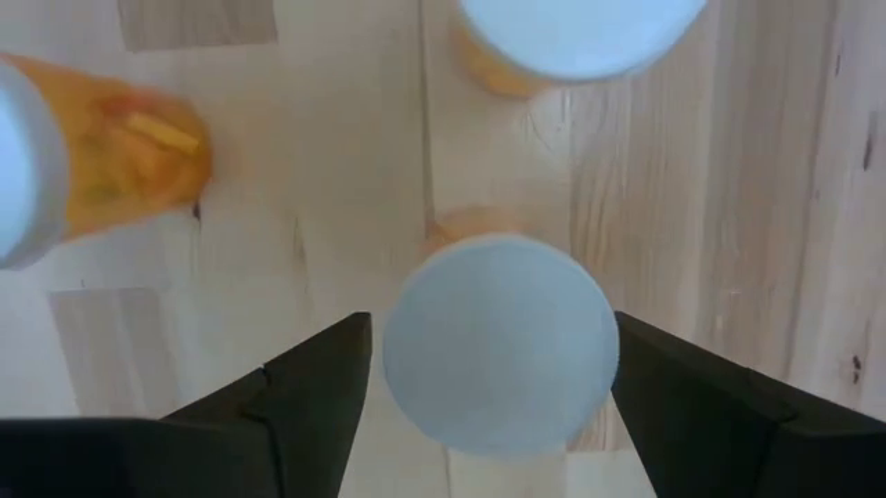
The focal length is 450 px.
Query: Is the white cap at 35,180 more or less of a hazard to an arm working on the left side of the view than to one on the right? Format: JSON
Result: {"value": "more"}
Query: Pushing the white cap at 35,180 rightward: does that bring it nearer the image centre? Format: JSON
Result: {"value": "yes"}
Query: To retreat from the bottle at 105,147, should a gripper at the image's centre head right or left in the picture? Format: JSON
Result: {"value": "right"}
